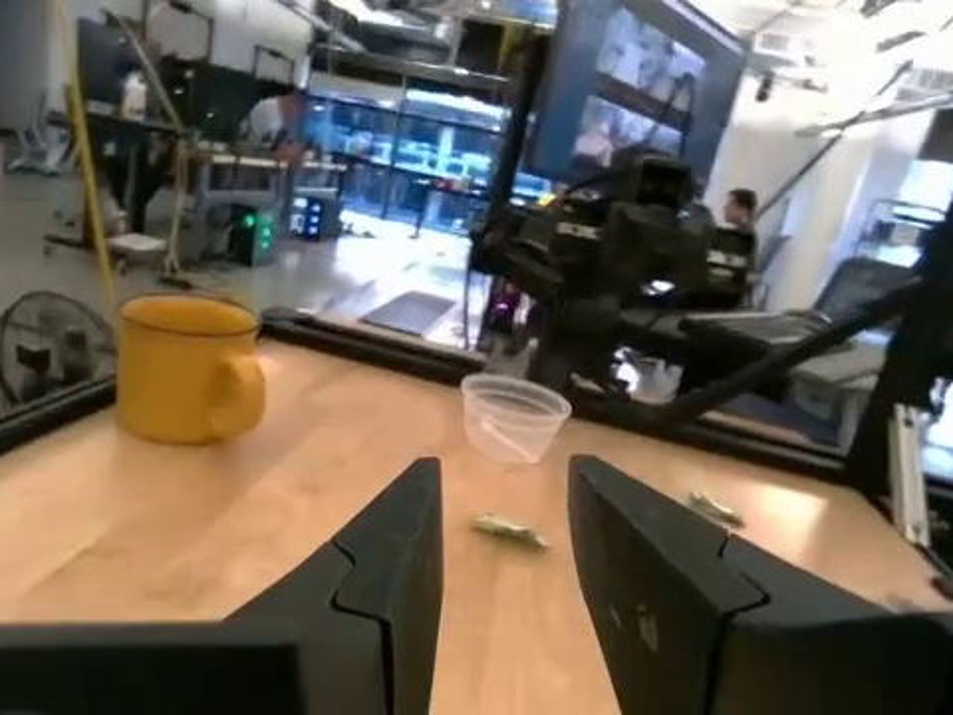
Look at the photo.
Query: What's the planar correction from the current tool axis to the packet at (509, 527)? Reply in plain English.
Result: Move the gripper 3.8 centimetres to the right and 22.0 centimetres down.
